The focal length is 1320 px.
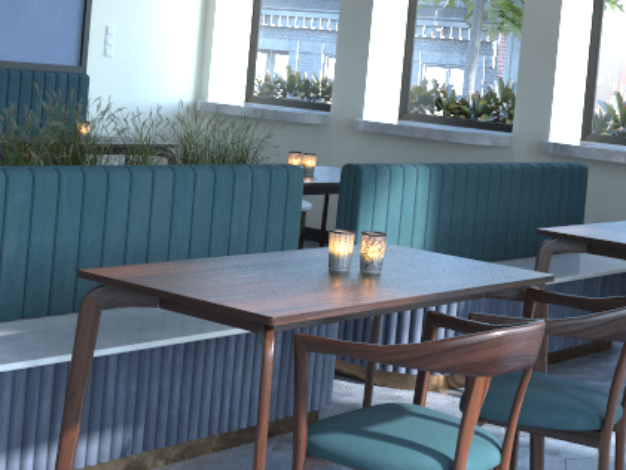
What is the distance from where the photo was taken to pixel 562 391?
3899 millimetres

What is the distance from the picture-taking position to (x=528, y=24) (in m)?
9.11

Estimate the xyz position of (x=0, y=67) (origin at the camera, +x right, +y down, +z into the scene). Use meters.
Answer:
(-2.23, -1.19, 9.36)

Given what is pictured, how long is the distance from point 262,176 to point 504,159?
4375 mm

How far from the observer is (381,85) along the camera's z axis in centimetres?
1015

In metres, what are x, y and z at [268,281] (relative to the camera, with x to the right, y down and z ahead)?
(-0.12, 0.13, 3.70)

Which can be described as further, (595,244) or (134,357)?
(595,244)

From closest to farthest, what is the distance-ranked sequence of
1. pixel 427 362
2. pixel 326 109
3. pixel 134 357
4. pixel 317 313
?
pixel 427 362, pixel 317 313, pixel 134 357, pixel 326 109

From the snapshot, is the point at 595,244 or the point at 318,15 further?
the point at 318,15

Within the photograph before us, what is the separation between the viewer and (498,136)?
9.16 m

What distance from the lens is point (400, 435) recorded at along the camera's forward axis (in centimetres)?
330

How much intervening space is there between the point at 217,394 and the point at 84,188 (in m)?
0.84

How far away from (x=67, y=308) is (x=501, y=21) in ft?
19.8

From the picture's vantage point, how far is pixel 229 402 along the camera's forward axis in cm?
462

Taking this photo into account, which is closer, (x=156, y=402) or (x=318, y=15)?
(x=156, y=402)

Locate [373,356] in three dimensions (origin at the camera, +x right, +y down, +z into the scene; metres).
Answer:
(0.14, 0.28, 3.15)

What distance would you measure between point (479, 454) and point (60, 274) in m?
1.76

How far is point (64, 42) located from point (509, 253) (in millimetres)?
4402

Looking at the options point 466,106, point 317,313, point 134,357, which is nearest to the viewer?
point 317,313

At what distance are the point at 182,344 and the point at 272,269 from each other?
61cm

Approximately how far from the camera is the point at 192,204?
4.93 meters

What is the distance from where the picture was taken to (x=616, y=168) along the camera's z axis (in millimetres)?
8776

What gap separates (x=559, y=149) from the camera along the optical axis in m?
8.70
